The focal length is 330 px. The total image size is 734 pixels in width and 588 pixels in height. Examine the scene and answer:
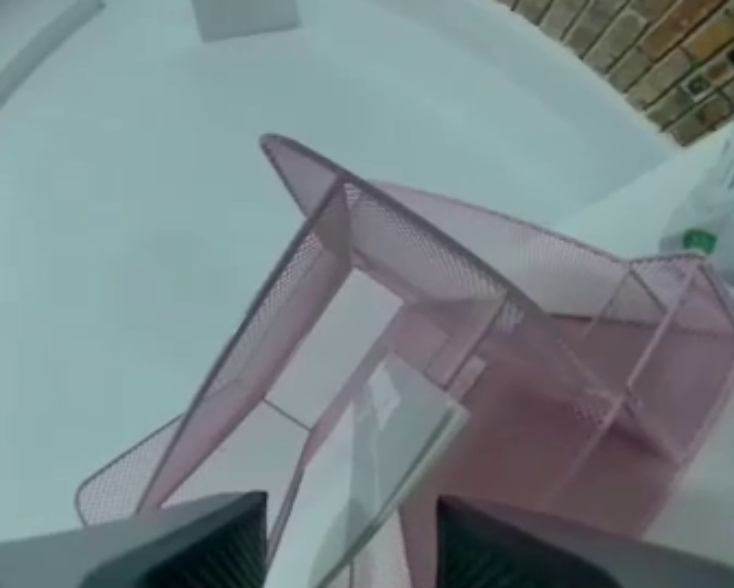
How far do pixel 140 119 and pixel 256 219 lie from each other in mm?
379

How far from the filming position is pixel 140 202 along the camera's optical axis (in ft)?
1.832

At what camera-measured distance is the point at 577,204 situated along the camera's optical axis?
24.40 inches

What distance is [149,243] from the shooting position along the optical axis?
1.785 feet

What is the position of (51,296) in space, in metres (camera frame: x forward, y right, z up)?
(0.498, -0.617, 0.016)

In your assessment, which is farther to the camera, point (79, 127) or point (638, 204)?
point (79, 127)

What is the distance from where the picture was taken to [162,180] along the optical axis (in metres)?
0.572

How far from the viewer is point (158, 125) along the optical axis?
0.597 m

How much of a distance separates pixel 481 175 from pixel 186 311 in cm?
62.0

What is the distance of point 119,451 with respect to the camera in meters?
0.460

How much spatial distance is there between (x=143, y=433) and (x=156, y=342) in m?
0.165

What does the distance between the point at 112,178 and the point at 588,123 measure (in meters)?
0.933

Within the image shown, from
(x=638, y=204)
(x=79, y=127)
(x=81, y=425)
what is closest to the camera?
(x=638, y=204)

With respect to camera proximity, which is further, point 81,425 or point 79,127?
point 79,127

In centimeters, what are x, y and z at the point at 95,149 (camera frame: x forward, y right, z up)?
(57.0, -57.6, 33.0)

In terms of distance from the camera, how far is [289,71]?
2.161 feet

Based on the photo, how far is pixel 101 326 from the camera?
502 mm

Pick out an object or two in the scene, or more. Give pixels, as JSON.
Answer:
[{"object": "notebook", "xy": [363, 486]}, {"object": "organizer", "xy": [597, 355]}]
